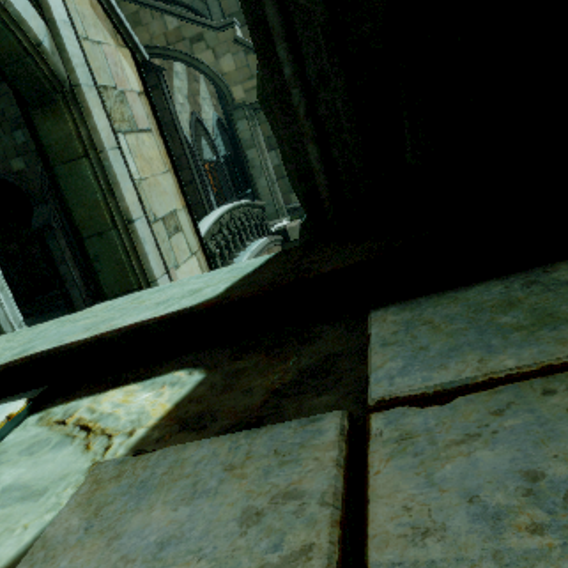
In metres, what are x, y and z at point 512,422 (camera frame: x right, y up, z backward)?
(0.53, -0.32, -1.30)

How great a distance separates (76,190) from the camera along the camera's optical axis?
7360mm

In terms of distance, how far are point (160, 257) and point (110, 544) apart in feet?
23.1

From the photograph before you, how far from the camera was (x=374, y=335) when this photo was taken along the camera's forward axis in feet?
6.56

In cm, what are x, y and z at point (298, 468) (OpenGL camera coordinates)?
(3, -43, -131)

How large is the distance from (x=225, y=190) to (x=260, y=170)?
8.97 metres

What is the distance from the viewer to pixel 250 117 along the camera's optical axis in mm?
22073

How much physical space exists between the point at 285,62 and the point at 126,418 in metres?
2.05

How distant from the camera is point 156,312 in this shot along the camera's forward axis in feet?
9.39

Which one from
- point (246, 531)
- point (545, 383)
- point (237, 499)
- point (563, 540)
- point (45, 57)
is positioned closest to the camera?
point (563, 540)

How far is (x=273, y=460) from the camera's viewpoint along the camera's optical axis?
4.52ft

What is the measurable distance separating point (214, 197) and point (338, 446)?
27.8 m

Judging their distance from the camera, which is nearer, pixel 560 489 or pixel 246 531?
pixel 560 489

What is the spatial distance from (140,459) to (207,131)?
3008 centimetres

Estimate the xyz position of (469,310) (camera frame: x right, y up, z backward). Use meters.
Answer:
(0.64, -0.09, -1.94)

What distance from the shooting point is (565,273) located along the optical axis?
199 centimetres

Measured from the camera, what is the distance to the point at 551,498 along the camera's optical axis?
103cm

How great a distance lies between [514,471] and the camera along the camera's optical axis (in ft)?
3.72

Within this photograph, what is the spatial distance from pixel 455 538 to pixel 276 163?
26254mm

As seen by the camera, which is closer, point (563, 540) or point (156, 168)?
point (563, 540)

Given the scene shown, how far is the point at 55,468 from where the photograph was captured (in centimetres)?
201

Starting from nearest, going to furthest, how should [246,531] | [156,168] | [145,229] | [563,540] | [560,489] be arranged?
[563,540] < [560,489] < [246,531] < [145,229] < [156,168]
